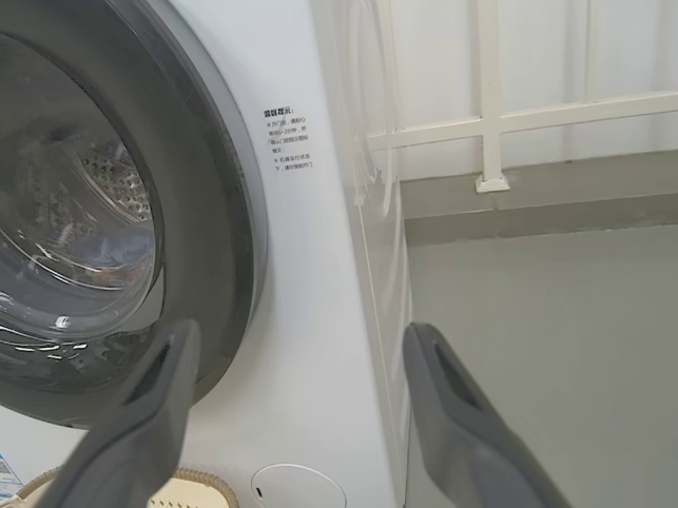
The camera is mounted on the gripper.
Of the spot at (472,311) and the spot at (344,227), the more distant from the viewpoint is the spot at (472,311).
The photo places the spot at (197,173) at a depth of 341 mm.
From where the picture was taken, the white railing at (664,99) is about 1056 mm away.
